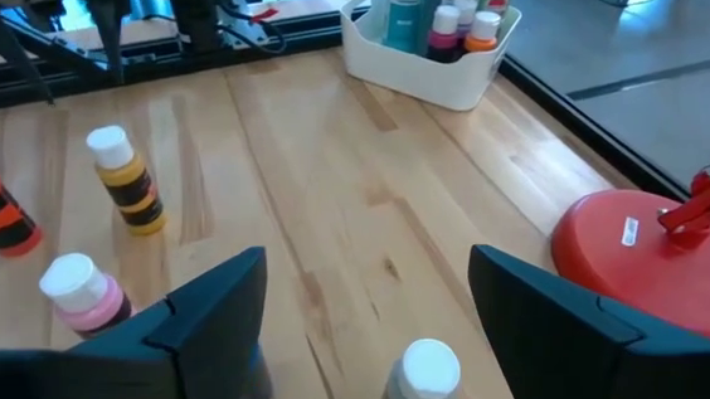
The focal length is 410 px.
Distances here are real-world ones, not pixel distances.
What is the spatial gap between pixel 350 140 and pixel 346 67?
0.135 m

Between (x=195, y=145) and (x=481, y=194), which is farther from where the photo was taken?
(x=195, y=145)

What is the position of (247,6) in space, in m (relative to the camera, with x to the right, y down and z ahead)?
(-0.162, -0.290, 0.605)

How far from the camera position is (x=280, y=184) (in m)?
0.403

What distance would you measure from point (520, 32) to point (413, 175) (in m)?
2.491

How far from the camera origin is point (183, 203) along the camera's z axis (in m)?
0.381

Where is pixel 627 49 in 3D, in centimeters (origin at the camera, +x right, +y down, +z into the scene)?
(156.1, -85.9, 237.9)

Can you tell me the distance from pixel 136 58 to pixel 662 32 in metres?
3.070

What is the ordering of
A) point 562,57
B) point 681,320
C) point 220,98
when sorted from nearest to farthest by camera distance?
point 681,320 < point 220,98 < point 562,57

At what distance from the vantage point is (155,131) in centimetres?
45.0

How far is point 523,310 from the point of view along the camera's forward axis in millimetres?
84

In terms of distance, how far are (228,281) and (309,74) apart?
1.625 feet

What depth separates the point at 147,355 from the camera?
0.178ft

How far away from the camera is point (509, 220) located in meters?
0.382

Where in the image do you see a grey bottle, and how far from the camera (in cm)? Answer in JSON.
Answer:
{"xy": [417, 383], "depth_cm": 18.5}

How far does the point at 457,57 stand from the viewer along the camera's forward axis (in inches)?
18.59

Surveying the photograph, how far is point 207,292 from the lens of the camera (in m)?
0.076

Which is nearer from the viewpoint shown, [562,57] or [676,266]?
[676,266]
